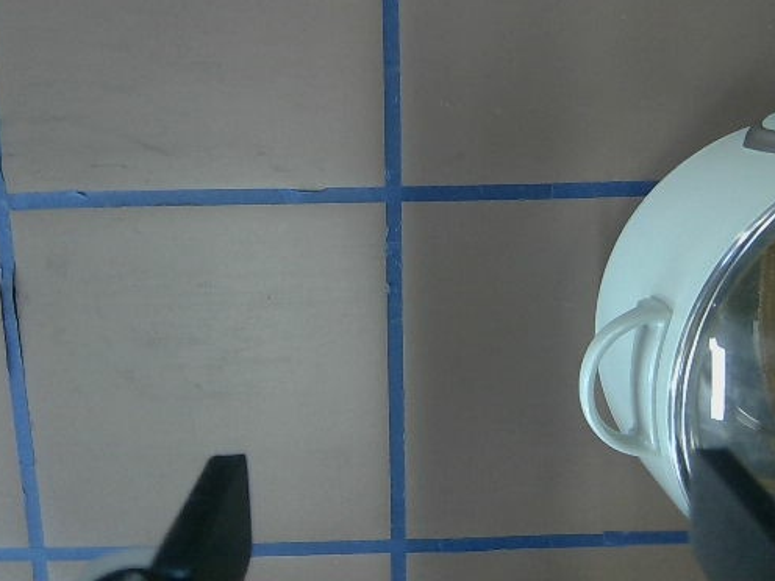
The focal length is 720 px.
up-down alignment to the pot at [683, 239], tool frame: 23 mm up
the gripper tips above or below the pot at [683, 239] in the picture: below
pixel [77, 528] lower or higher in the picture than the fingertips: lower
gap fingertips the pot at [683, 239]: 225 mm
